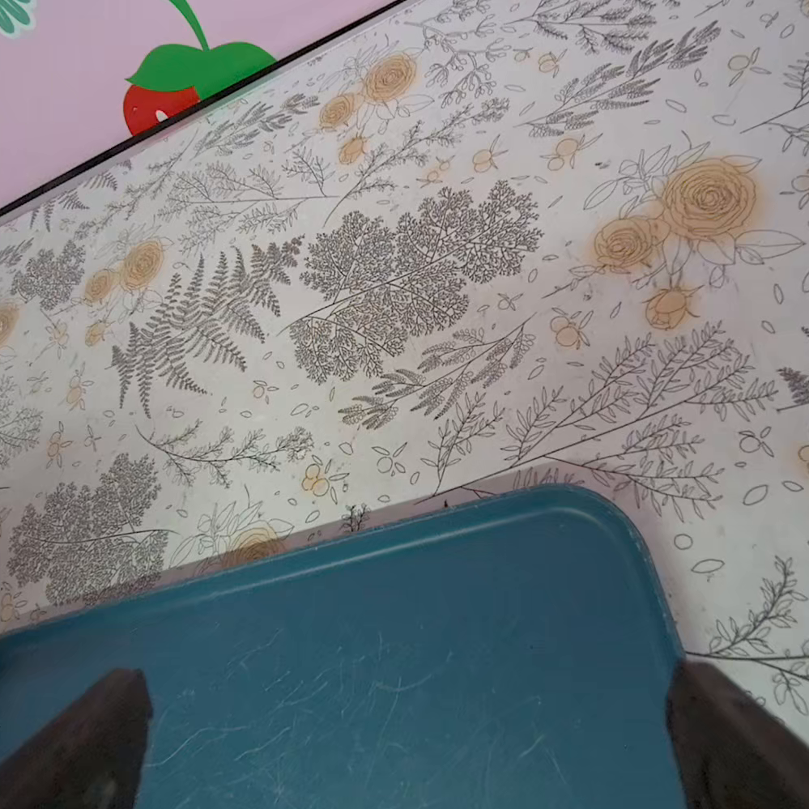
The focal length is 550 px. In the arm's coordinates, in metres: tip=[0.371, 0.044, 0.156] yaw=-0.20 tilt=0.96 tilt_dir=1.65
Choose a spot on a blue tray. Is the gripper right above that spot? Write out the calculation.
Blue tray: at (407, 687)
Spot straight below the gripper: (535, 685)
Gap right in the picture ≈ -0.052 m
Gap up in the picture ≈ -0.001 m
Picture right, in the arm's axes = (cos(yaw), sin(yaw)) = (cos(-0.20), sin(-0.20)) = (0.980, -0.199)
Picture up, in the arm's axes = (-sin(yaw), cos(yaw)) = (0.199, 0.980)
Move = gap right · picture right + gap up · picture up = -0.052 · (0.980, -0.199) + (-0.001) · (0.199, 0.980) = (-0.051, 0.009) m
Goal = tip + move = (0.371, 0.044) + (-0.051, 0.009) = (0.320, 0.053) m
Length of the move = √((-0.051)² + 0.009²) = 0.052 m
Lined up (within 0.02 m)? 0.052 ≥ 0.02, so no
